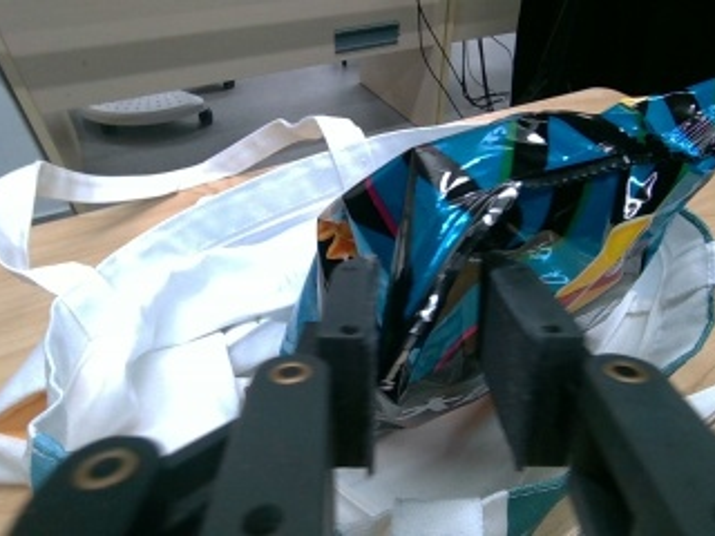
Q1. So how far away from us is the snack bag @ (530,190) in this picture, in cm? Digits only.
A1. 9.8

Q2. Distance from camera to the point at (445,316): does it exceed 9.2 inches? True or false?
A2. false

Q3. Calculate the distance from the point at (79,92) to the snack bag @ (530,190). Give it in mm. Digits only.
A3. 1359

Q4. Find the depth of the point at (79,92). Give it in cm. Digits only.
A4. 118.9

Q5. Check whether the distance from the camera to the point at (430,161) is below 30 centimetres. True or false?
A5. true

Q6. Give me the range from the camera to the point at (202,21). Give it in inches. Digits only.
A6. 47.9

